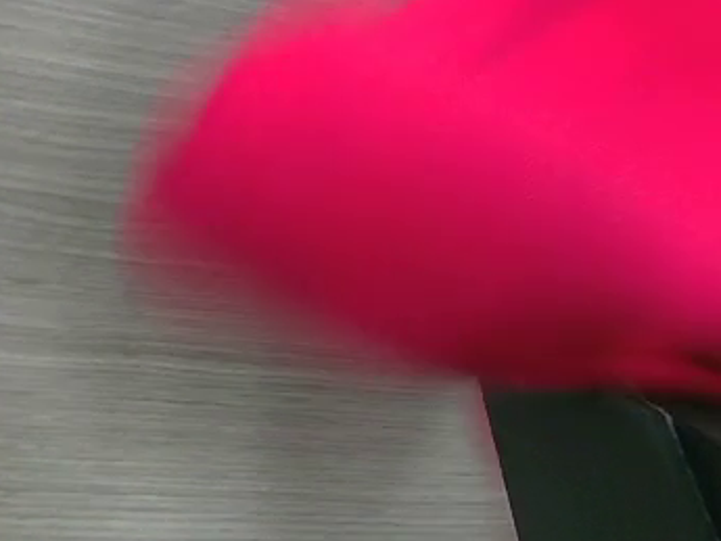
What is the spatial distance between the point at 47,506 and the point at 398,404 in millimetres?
130

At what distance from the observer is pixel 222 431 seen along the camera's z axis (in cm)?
28.4

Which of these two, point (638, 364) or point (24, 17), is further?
point (24, 17)

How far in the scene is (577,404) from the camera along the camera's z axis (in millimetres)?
113

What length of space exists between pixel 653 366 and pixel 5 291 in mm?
216

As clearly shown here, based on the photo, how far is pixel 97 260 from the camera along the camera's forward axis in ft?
0.898

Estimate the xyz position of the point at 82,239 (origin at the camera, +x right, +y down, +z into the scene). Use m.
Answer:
(-0.095, -0.011, 0.273)

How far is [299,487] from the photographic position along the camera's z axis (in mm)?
293

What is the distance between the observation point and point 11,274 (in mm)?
261

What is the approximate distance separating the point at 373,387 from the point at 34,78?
0.545 ft

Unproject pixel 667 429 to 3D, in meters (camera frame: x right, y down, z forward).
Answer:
(0.032, 0.017, 0.092)

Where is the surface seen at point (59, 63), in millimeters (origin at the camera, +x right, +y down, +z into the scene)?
(-107, -74, 278)

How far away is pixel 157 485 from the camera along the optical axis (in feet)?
0.893

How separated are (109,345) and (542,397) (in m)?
0.184

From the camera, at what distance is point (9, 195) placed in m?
0.264

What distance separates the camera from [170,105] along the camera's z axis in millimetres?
293

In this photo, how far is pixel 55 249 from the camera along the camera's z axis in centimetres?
26.8

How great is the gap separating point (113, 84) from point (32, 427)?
0.122 metres

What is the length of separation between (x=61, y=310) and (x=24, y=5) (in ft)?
0.362
